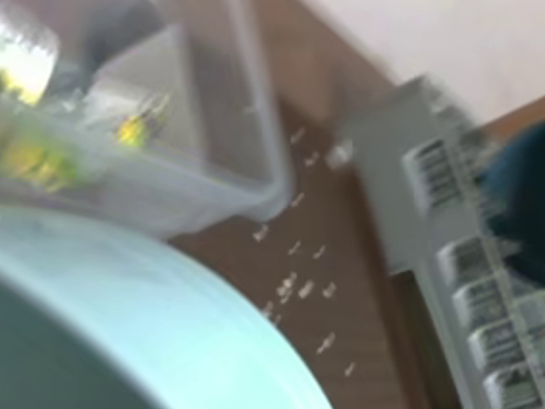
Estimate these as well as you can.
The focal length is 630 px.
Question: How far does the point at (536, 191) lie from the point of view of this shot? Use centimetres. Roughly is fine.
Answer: 73 cm.

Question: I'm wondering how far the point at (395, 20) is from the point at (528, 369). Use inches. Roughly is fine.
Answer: 19 in.

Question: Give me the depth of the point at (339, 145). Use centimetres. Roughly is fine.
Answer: 60 cm.

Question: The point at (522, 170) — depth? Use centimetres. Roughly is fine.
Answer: 73 cm.

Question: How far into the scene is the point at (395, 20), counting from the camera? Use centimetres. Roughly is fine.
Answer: 79 cm.

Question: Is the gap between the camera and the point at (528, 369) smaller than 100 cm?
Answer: Yes.

